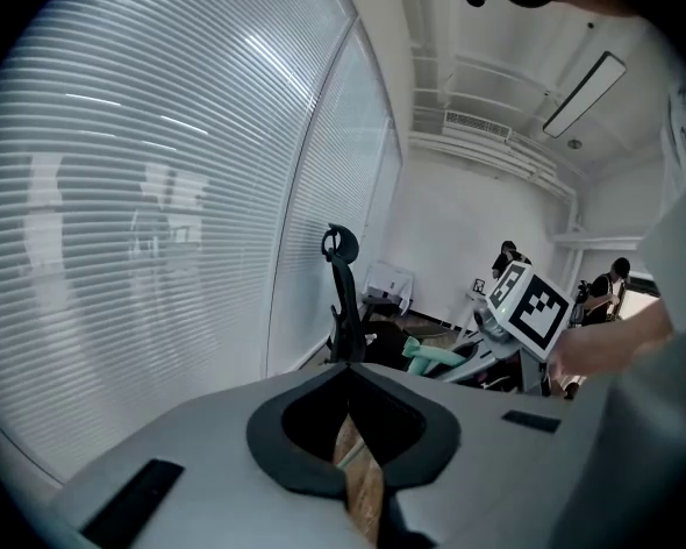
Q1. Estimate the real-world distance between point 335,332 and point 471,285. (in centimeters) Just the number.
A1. 248.5

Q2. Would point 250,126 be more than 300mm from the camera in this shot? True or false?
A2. True

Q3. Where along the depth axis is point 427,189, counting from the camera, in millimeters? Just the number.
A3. 2409

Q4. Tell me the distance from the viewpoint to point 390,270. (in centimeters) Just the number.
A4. 236.1

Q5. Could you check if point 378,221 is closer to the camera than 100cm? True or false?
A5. False

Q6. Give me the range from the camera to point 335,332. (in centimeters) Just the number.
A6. 95.5

